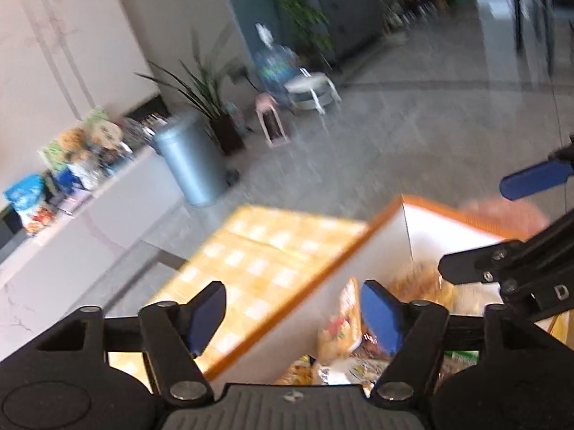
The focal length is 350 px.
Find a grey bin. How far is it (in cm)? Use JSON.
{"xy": [195, 160], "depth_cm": 151.2}
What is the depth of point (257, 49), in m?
2.272
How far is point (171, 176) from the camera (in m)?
1.643
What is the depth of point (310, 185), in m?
1.454
